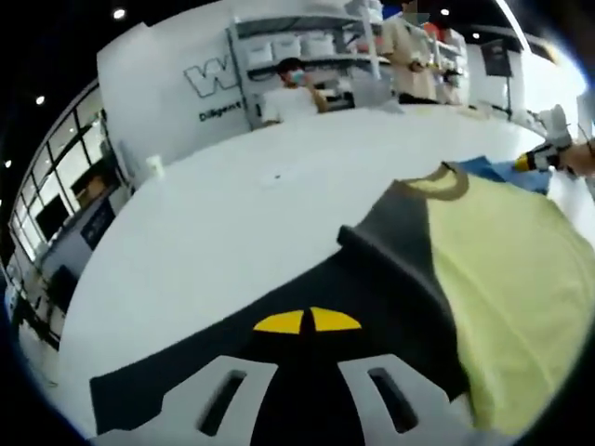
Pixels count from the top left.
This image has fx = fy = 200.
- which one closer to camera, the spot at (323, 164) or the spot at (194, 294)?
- The spot at (194, 294), it seems.
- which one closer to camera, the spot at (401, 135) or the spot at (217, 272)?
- The spot at (217, 272), it seems.
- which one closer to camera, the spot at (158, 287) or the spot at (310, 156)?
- The spot at (158, 287), it seems.
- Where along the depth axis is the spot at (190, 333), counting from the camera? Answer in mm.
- It's about 122 millimeters away.
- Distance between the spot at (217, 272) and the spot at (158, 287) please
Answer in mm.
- Around 70 millimeters, point to point.
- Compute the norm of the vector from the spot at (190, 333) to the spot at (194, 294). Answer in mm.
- About 39 millimeters, straight-line.
